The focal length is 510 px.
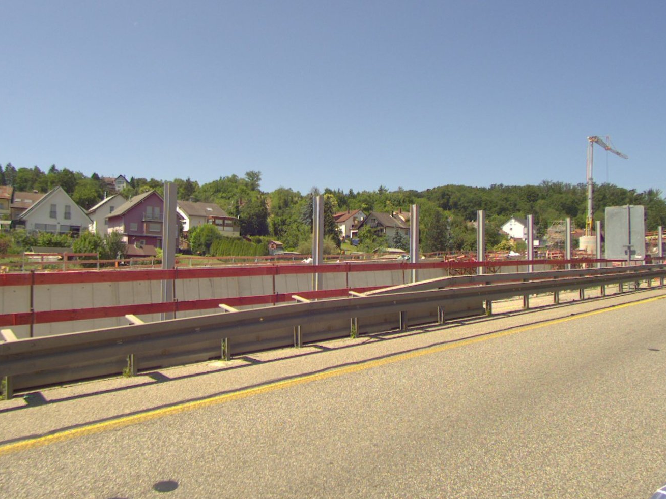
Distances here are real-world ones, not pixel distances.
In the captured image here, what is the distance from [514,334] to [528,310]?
164 inches

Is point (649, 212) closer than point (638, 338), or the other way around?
point (638, 338)

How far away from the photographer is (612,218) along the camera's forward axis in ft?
70.6

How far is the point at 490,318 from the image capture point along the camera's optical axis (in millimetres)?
11054

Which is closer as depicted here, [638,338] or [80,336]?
[638,338]

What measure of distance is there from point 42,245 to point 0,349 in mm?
40588

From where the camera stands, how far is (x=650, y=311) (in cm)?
1276

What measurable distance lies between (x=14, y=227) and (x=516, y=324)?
81849mm

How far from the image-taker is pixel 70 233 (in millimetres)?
73566

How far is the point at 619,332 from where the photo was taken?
9.63 meters

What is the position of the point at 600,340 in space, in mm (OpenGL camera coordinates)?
(4201, -1391, -8697)

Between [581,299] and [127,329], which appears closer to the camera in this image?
[581,299]

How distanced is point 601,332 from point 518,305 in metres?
4.26

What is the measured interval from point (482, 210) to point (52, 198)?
7175 centimetres

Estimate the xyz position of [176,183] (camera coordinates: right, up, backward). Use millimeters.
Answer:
(-3656, 1481, -11423)

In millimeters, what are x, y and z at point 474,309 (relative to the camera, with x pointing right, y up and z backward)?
(3091, -1278, -11729)

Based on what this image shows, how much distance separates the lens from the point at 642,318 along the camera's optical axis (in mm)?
11544

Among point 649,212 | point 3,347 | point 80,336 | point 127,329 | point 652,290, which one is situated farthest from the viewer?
point 127,329

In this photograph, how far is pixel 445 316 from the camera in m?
10.5

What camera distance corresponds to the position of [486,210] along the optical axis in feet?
73.8

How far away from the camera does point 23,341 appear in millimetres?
26911

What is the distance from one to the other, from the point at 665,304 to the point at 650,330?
18.5 feet

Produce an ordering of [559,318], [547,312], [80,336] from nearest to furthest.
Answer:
[559,318] → [547,312] → [80,336]
